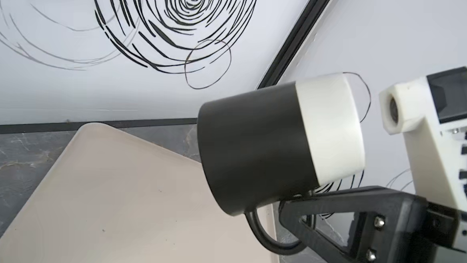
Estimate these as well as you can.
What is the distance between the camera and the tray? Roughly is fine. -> Around 39 centimeters
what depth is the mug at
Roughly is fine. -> Around 17 centimeters
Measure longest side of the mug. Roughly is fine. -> Around 10 centimeters
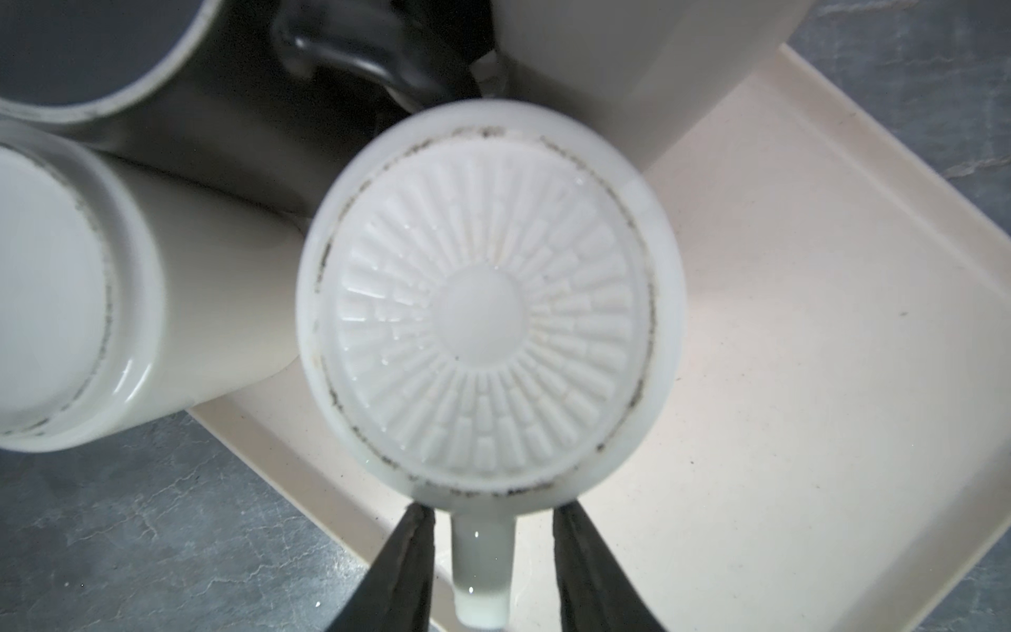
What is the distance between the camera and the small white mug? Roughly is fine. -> Around 8 centimeters
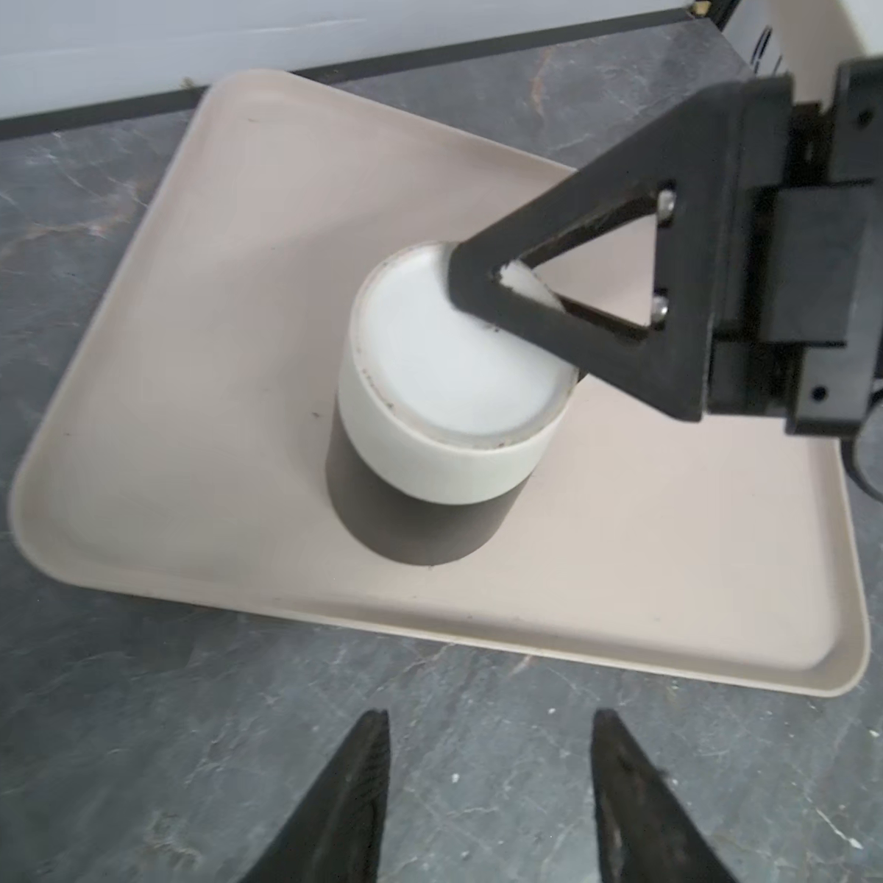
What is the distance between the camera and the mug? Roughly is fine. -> Around 14 centimeters
